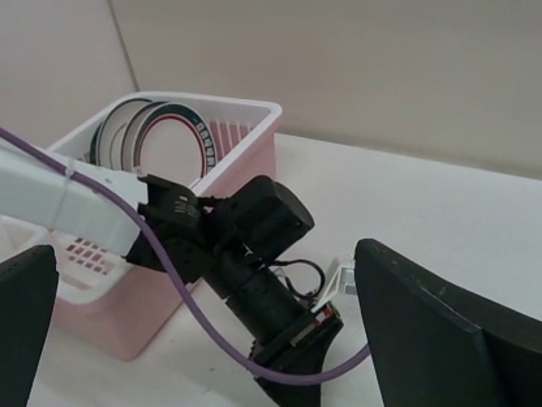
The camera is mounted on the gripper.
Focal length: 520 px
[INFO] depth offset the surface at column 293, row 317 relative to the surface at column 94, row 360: -137 millimeters.
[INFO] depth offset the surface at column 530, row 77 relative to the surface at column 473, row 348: 634 millimeters.
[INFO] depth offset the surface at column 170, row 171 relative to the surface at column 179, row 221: 317 millimeters.
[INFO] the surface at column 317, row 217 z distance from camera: 784 millimeters.
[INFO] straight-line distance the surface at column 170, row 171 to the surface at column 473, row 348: 716 millimeters.
